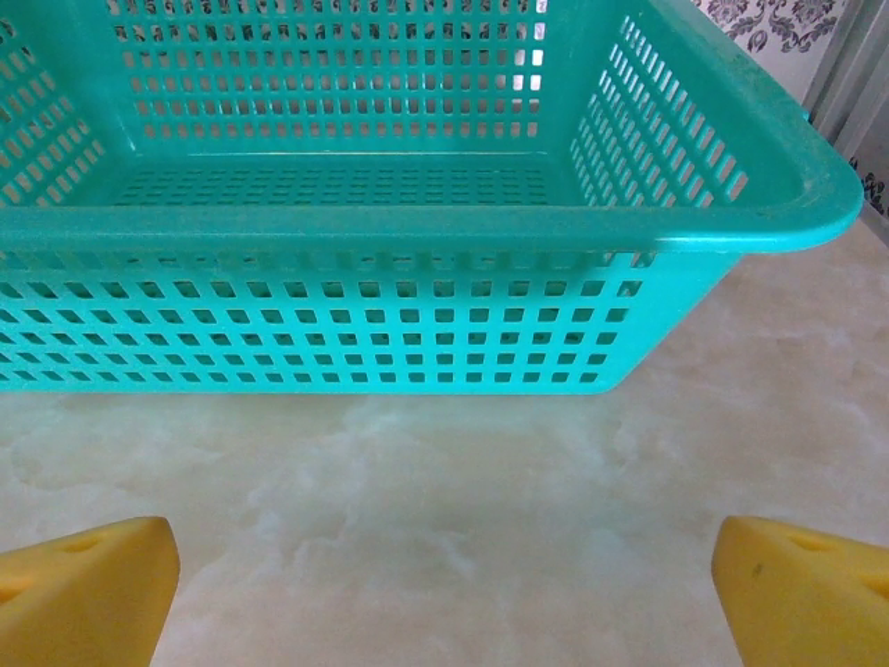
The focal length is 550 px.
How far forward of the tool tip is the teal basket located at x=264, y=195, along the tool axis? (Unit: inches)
10.0 in
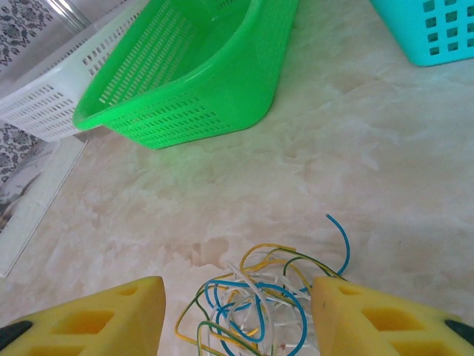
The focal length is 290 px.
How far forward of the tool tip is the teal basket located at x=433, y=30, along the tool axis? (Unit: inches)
5.7 in
